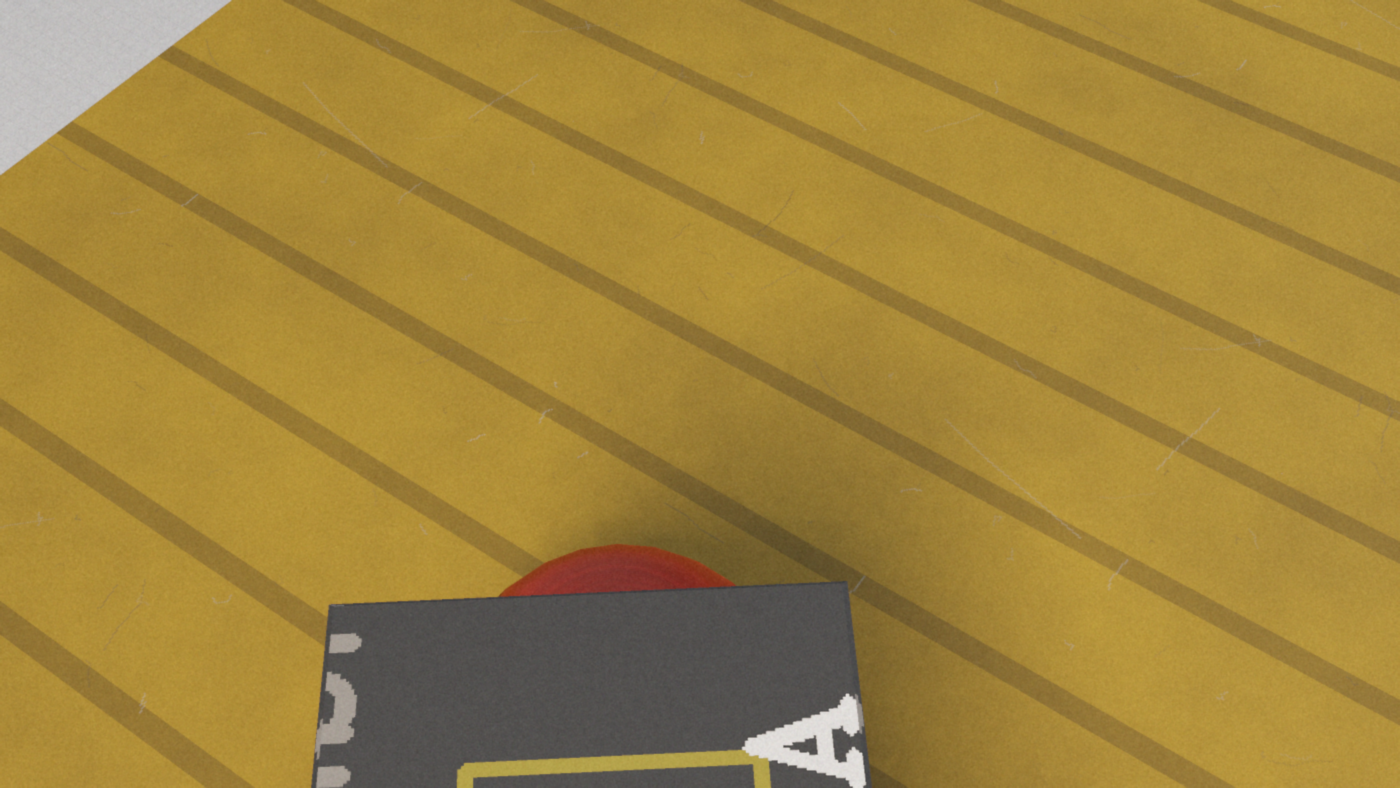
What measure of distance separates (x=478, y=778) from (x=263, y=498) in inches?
9.33

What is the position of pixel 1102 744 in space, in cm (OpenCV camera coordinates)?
(9.0, 7.8, 37.4)

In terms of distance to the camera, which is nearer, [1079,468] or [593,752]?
[593,752]

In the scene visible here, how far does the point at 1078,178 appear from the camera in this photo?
0.481 metres

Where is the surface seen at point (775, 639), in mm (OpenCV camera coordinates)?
(9, 30, 205)

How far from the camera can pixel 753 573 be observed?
1.318 ft

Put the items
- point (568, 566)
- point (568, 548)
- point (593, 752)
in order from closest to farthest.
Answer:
point (593, 752) < point (568, 566) < point (568, 548)

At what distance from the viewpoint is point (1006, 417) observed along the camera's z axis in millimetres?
430

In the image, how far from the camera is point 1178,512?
0.412 meters

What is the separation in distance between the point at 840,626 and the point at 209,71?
1.212ft

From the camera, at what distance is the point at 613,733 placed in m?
0.197

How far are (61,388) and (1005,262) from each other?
0.254m

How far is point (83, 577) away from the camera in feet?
1.319

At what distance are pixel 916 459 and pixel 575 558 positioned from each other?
0.385ft

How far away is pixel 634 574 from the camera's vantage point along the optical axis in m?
0.328

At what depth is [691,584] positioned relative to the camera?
33.0 cm

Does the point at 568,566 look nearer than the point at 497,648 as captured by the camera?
No

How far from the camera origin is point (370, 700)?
20.0 centimetres

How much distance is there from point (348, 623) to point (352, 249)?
0.897 feet

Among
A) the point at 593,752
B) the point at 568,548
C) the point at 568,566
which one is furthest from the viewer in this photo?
the point at 568,548

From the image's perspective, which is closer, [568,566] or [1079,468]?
[568,566]

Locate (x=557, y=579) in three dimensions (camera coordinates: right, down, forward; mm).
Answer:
(-28, 36, 330)

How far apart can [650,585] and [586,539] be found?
8.4 centimetres
